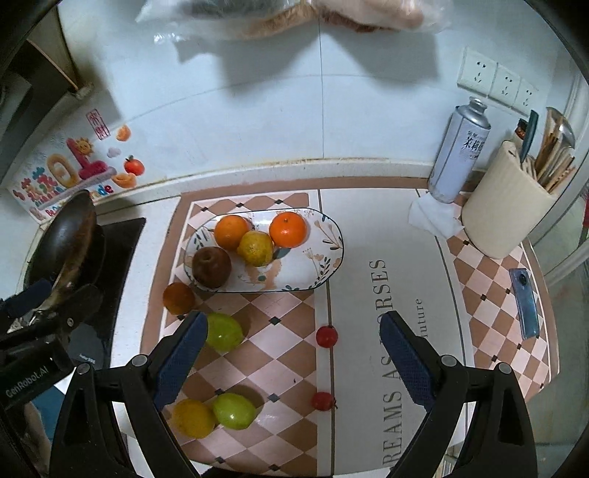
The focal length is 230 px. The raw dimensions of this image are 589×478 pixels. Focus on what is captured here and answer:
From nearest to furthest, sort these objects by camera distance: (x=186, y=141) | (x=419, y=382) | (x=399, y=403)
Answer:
(x=419, y=382) < (x=399, y=403) < (x=186, y=141)

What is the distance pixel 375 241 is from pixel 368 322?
0.148 meters

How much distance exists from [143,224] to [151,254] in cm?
10.5

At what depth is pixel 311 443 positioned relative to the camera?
23.3 centimetres

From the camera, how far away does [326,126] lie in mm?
384

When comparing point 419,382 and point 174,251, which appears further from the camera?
point 174,251

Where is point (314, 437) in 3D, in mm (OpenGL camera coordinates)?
(29, -263, -238)

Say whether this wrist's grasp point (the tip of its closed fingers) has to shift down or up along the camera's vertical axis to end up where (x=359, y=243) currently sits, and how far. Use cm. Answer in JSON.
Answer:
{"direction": "up", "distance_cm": 4.7}

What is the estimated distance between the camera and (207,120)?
35.7cm

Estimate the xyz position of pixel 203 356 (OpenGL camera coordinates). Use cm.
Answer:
(-14.2, -16.8, -31.2)

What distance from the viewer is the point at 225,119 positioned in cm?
36.1

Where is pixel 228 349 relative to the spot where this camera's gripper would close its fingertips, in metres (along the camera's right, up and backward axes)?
(-0.093, -0.104, -0.164)

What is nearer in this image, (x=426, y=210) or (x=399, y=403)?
(x=399, y=403)

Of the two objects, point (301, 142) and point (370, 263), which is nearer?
point (370, 263)

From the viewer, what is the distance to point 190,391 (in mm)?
282

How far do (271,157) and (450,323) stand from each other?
1.526 ft

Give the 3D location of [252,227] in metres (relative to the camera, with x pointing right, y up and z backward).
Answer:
(-0.076, 0.042, -0.418)

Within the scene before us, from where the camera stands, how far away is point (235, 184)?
49.2cm

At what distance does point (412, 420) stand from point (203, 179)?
0.612m

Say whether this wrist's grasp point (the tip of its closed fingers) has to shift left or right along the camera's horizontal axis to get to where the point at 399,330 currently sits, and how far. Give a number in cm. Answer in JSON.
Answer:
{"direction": "right", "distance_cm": 4.6}

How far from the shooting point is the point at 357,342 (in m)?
0.307

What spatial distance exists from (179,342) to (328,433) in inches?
11.32

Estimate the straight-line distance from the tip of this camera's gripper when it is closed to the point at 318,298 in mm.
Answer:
226

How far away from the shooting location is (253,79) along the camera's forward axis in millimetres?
294

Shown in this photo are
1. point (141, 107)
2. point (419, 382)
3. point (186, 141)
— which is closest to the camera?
point (419, 382)

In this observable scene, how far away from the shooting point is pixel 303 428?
0.809ft

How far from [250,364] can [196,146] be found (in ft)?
1.384
